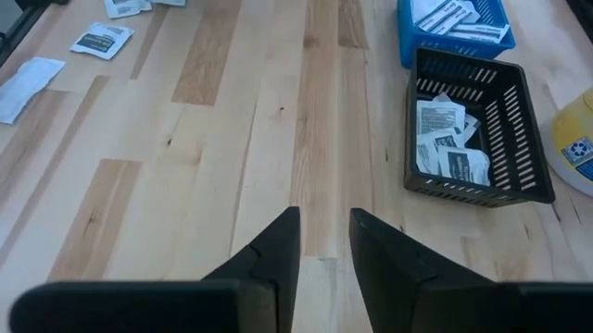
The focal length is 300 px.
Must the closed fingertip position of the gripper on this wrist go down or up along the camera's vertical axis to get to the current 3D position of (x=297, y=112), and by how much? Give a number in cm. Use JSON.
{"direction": "up", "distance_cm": 7.8}

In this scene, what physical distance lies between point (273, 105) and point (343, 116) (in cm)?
7.4

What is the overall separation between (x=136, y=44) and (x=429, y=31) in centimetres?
33.1

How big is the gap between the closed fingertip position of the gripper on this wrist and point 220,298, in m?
0.077

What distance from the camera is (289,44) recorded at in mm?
365

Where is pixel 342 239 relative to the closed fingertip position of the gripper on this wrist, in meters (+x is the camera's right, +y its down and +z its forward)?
(0.026, 0.040, 0.143)

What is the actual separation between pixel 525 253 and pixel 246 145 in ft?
0.879

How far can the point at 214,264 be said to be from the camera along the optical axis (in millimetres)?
236

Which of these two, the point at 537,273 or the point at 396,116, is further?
the point at 396,116

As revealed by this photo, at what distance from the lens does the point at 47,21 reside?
1.152 ft

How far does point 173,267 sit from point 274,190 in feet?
0.335

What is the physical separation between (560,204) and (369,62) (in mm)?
244

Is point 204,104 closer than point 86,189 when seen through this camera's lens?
No

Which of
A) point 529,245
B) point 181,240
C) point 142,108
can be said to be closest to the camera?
point 181,240

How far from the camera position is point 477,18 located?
363 millimetres

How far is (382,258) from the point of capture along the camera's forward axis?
7.5 cm

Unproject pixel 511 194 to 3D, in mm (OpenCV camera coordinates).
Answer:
(164, 19, 230)

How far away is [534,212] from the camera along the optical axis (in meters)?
0.280

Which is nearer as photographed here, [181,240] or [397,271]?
[397,271]

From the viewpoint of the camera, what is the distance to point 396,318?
0.226 ft

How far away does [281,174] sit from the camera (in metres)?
0.278

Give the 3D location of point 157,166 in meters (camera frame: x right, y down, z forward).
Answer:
(-0.129, -0.002, 0.273)

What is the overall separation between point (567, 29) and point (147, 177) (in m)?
0.582

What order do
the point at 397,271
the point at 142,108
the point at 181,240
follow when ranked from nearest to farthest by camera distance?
1. the point at 397,271
2. the point at 181,240
3. the point at 142,108

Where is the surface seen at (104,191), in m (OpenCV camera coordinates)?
(-0.167, 0.019, 0.257)

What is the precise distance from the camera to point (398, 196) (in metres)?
0.276

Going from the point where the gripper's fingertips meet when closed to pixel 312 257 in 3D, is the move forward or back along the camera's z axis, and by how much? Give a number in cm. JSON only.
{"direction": "forward", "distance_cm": 13.4}
